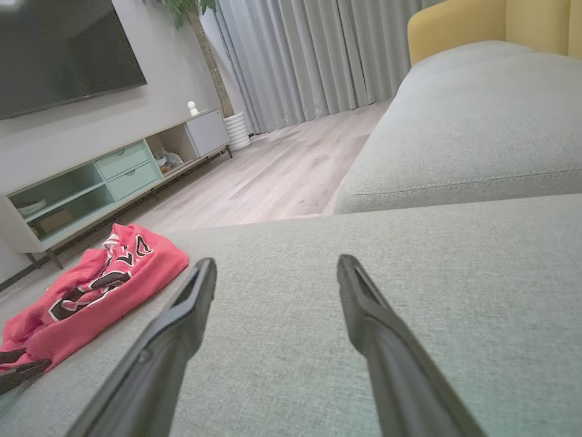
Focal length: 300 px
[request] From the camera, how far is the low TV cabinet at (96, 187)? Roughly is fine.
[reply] Around 188 centimetres.
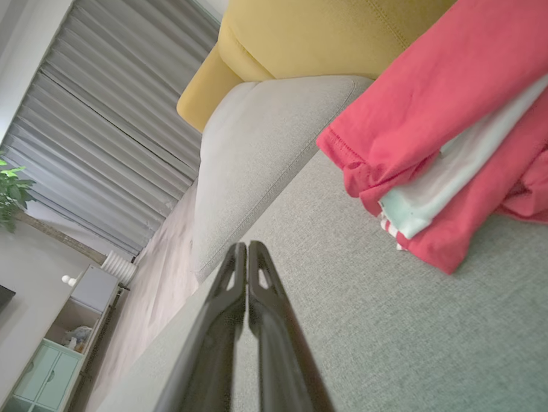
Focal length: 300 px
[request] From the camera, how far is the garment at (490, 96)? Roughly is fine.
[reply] Around 15 centimetres.
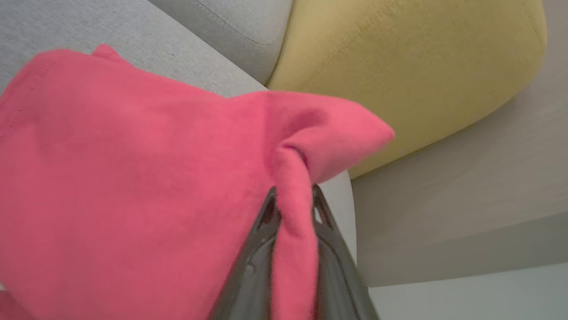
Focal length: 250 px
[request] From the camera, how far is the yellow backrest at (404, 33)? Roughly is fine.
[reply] Around 35 centimetres.
